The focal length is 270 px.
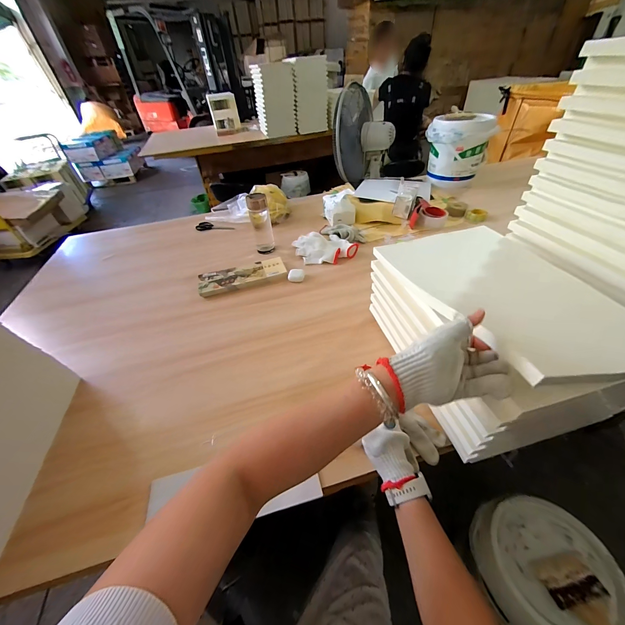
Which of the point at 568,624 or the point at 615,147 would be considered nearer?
the point at 615,147

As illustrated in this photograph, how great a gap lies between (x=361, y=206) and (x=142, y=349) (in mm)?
899

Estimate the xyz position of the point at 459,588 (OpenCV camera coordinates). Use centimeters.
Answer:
(16.1, 30.4, 29.8)

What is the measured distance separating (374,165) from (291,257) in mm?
855

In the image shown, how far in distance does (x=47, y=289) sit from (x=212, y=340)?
70.4cm

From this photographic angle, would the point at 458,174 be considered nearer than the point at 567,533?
No

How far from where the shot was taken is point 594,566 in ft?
1.87

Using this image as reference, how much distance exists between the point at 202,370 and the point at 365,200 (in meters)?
0.89

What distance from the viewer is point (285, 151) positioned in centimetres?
227.7

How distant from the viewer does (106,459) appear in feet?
1.58

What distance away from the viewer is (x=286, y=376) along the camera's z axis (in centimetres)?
58.6

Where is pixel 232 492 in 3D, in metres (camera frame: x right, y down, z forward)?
(-0.074, 0.166, 0.250)

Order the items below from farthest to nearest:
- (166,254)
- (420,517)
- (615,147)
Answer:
(166,254), (615,147), (420,517)

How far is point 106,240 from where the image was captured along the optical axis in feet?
3.60

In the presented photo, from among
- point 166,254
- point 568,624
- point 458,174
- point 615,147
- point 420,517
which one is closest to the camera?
point 420,517

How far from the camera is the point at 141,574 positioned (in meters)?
0.20

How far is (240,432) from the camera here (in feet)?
1.69

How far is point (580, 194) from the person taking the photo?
19.63 inches

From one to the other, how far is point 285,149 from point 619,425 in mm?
2639

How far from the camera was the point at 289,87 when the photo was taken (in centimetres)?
199.5

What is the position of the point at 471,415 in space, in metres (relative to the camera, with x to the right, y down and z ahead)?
(0.214, 0.139, 0.366)

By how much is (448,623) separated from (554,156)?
2.388 feet

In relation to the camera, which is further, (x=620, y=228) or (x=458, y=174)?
(x=458, y=174)
